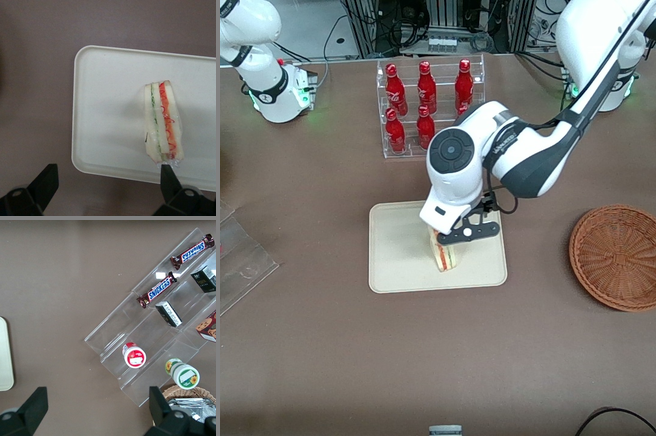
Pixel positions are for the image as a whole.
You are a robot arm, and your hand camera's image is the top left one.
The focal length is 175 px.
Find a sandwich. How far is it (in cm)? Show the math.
Pixel: (163, 124)
Opposite edges: (144, 125), (180, 123)
Size in pixels = √((180 − 144)² + (125 − 123)²) = 36 px
Real size ≈ 5.9 cm
Distance from the camera = focal length × real size ÷ size in pixels = 175 × 5.9 ÷ 36 = 28.7 cm
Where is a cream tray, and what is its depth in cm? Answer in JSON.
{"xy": [109, 100], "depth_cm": 34.8}
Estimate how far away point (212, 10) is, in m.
0.294
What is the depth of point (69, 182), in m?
0.405
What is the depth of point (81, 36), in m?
0.326
